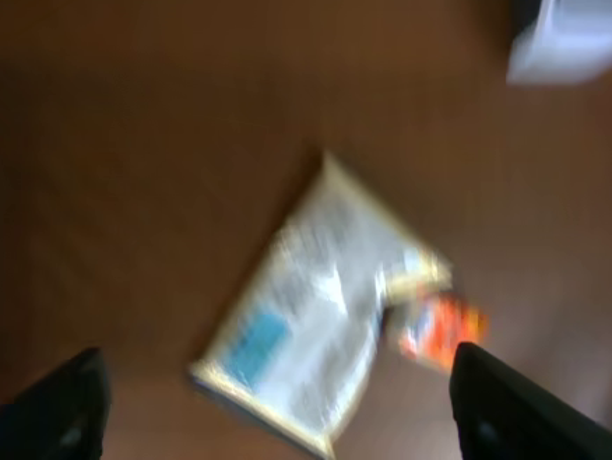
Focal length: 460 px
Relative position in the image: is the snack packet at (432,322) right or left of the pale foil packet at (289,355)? right
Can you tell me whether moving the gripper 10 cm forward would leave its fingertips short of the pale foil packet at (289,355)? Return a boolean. true
